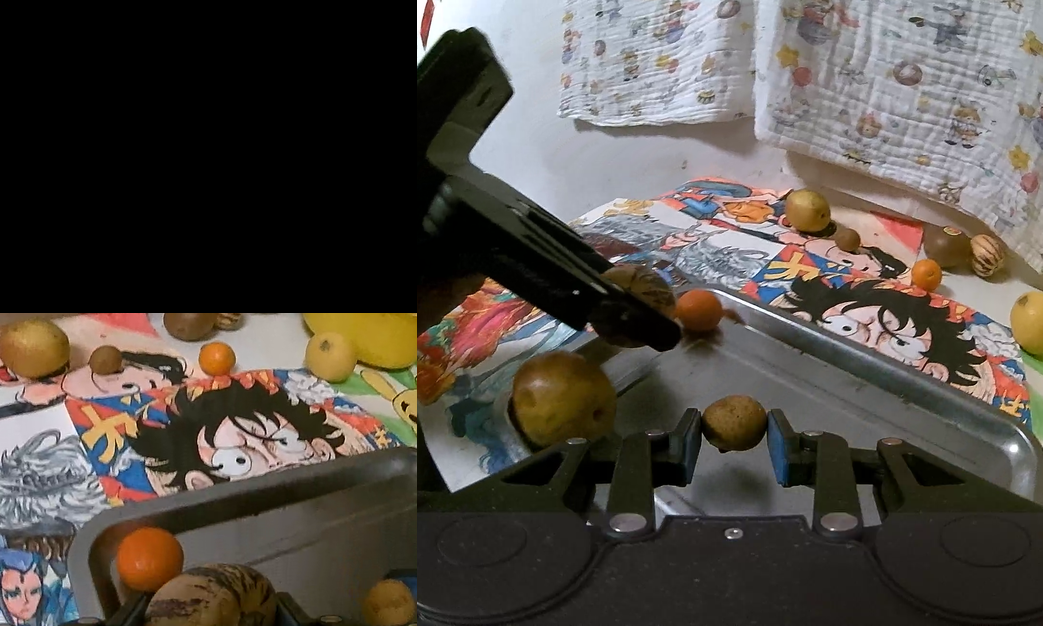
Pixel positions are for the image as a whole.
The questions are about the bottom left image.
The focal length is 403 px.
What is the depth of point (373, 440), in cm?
33.9
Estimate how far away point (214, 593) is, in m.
0.129
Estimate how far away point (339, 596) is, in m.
0.220
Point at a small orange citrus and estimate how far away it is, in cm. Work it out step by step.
Pixel: (150, 557)
Edges: (115, 567), (182, 552)
Size in pixels = √((182 - 115)² + (567 - 552)²) = 69 px
Actual size ≈ 3.4 cm
Distance from the camera = focal length × actual size / size in pixels = 403 × 3.4 / 69 = 19.9 cm
